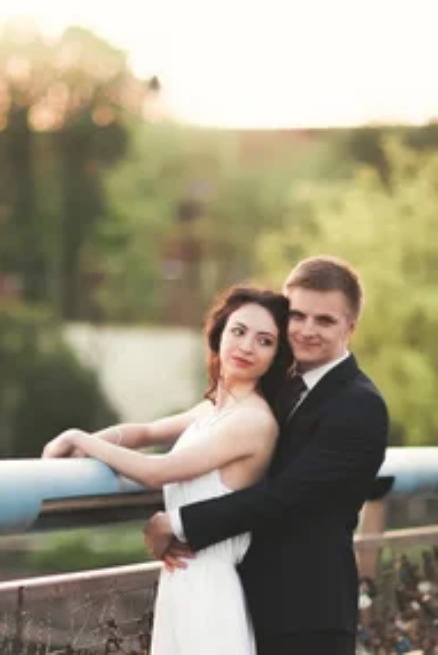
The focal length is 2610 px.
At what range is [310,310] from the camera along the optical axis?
5889mm

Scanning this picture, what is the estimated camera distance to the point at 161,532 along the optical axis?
5757 millimetres

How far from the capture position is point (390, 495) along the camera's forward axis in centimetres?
781

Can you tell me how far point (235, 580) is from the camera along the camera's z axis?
5801 millimetres

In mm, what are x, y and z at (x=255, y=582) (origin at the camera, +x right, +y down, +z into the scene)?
(82, 574, 5835)

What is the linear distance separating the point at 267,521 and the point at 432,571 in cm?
291

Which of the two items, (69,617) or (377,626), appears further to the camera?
(377,626)

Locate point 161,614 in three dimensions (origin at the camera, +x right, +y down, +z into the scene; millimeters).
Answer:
(-128, 642, 5803)

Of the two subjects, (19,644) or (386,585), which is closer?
(19,644)

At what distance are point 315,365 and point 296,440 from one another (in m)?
0.18

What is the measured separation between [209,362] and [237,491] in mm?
383

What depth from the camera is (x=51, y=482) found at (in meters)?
5.53

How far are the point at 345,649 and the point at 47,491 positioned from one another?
862 millimetres

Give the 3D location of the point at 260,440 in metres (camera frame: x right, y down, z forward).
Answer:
(0.09, 0.26, 5.85)

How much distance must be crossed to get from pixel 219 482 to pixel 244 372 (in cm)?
26

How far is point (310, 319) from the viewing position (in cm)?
588

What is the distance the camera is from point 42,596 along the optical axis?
5.61 meters

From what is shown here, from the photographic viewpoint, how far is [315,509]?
579 cm

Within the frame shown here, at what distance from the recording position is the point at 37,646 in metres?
5.62

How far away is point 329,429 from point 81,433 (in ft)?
1.84

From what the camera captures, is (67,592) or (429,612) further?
(429,612)
